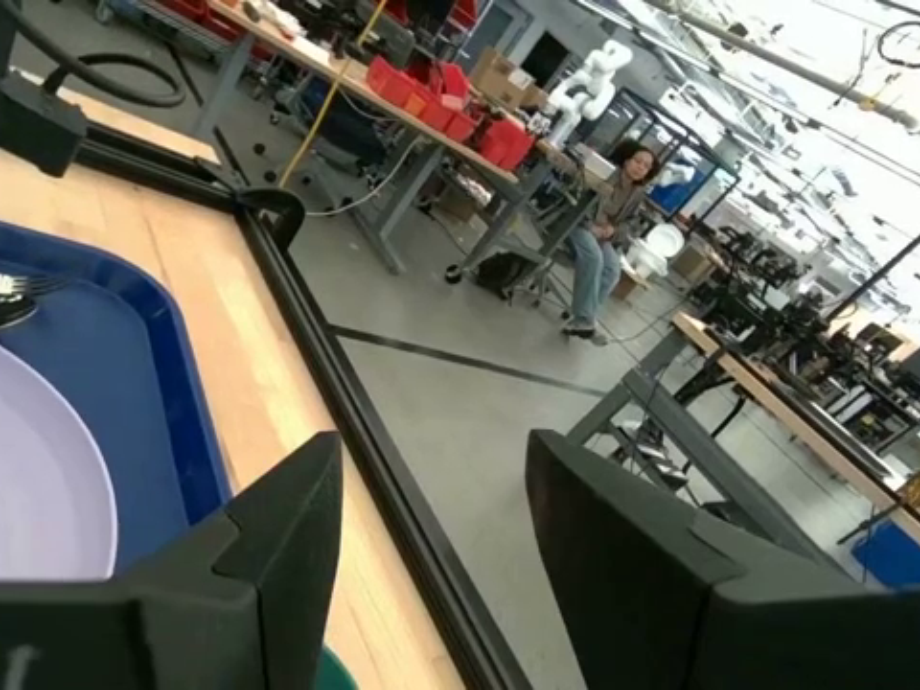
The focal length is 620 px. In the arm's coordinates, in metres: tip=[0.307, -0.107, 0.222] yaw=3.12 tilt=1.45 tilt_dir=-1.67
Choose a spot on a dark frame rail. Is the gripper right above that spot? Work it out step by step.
Dark frame rail: at (330, 365)
Going straight down, the gripper lands: below the image
Gap right in the image ≈ 0.068 m
Gap up in the image ≈ 0.387 m
Image right, in the arm's axes = (cos(yaw), sin(yaw)) = (cos(3.12), sin(3.12)) = (-1.000, 0.022)
Image up, in the arm's axes = (-sin(yaw), cos(yaw)) = (-0.022, -1.000)
Move = gap right × image right + gap up × image up = 0.068 × (-1.000, 0.022) + 0.387 × (-0.022, -1.000) = (-0.077, -0.386) m
New position = tip + move = (0.307, -0.107) + (-0.077, -0.386) = (0.230, -0.493) m
Distance to move = √((-0.077)² + (-0.386)²) = 0.394 m
Lined up (within 0.02 m)? 0.394 ≥ 0.02, so no
